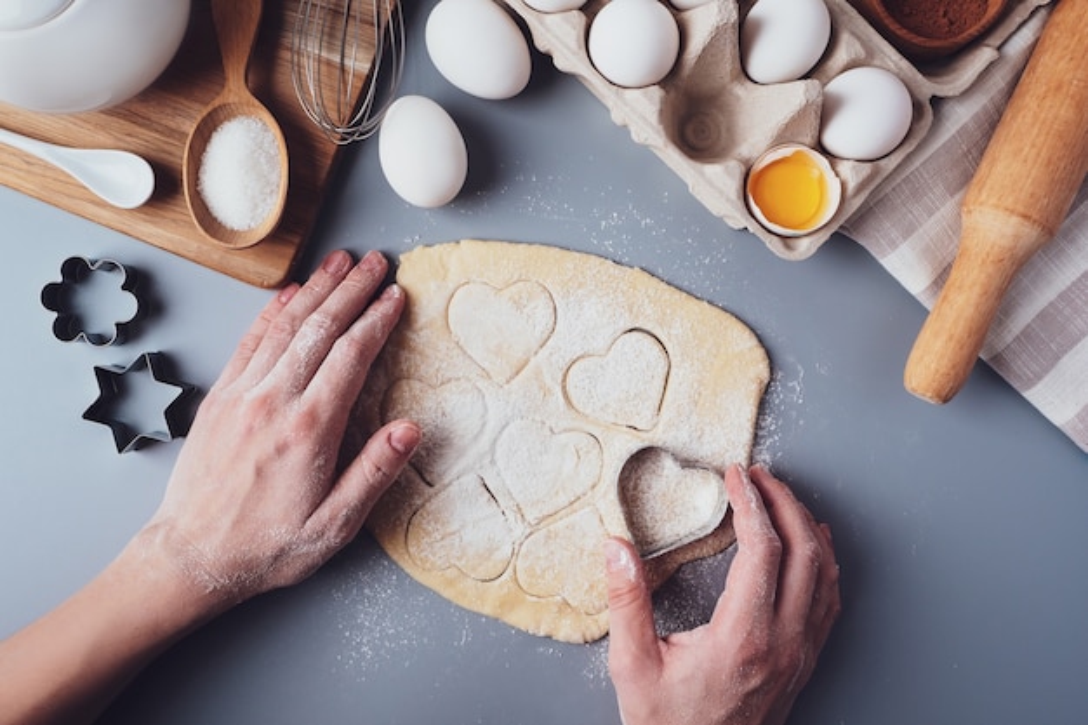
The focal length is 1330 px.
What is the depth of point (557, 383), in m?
0.67
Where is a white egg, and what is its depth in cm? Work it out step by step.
Location: (421, 152)
Edges: (404, 96), (440, 206)
Size in the image = sqrt((440 - 404)^2 + (206 - 96)^2) = 116 px
True size ≈ 5.5 cm
Depth = focal length * true size / size in the image = 1330 * 5.5 / 116 = 63.1 cm
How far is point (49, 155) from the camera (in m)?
0.64
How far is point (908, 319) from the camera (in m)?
0.67
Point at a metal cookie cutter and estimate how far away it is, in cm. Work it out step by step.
Location: (141, 402)
Edges: (98, 397), (192, 411)
Size in the image = sqrt((192 - 98)^2 + (411 - 397)^2) = 95 px
True size ≈ 4.8 cm
Depth = focal length * true size / size in the image = 1330 * 4.8 / 95 = 67.2 cm
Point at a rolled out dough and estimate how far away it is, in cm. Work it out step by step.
Location: (555, 428)
Edges: (378, 539), (739, 320)
Size in the image = sqrt((739 - 378)^2 + (539 - 320)^2) = 422 px
True size ≈ 21.2 cm
Depth = focal length * true size / size in the image = 1330 * 21.2 / 422 = 66.8 cm
